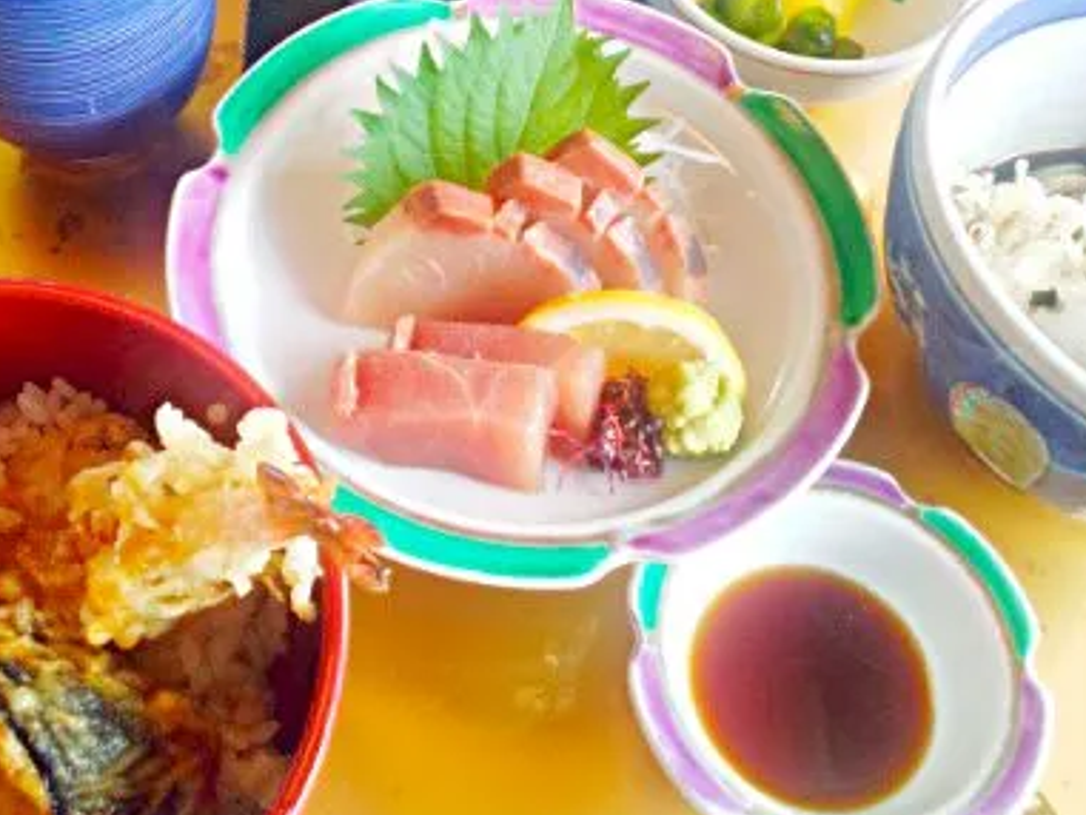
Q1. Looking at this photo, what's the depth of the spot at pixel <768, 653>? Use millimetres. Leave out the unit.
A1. 458

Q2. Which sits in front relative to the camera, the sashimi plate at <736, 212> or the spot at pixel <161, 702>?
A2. spot at pixel <161, 702>

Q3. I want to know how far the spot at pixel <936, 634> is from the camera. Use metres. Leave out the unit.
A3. 0.458

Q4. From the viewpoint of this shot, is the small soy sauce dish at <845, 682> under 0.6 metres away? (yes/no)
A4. yes

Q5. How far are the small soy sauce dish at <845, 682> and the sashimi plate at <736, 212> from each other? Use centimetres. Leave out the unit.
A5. 11.5

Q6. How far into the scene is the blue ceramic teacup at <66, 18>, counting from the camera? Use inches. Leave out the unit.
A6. 17.5

